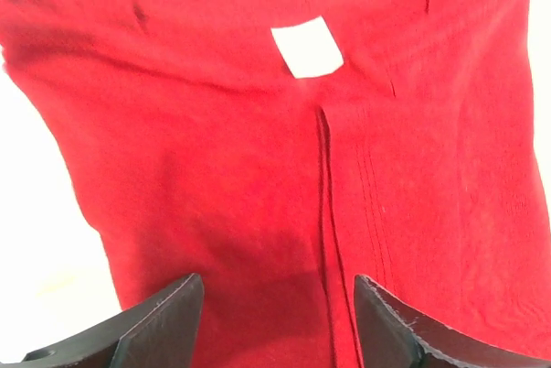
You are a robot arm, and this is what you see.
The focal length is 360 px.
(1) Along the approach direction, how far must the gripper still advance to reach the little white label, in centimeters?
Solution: ~9.3 cm.
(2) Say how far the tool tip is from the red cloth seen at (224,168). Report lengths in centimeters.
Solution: ~5.6 cm.
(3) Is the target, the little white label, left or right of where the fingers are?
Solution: Right.
